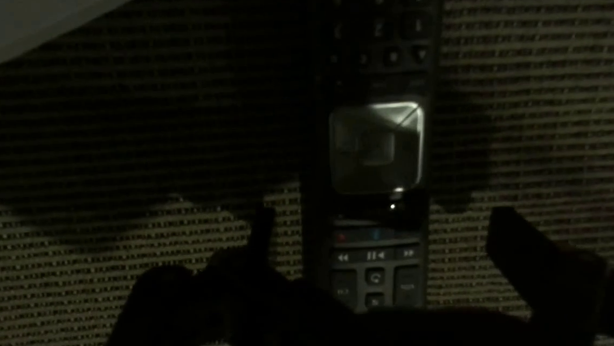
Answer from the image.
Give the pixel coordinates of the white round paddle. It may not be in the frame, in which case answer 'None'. None
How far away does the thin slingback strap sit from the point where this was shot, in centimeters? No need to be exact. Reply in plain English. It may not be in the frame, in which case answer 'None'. None
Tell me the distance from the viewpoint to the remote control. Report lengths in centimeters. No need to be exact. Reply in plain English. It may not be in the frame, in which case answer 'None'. Relative to the camera, the remote control sits at a depth of 16 cm.
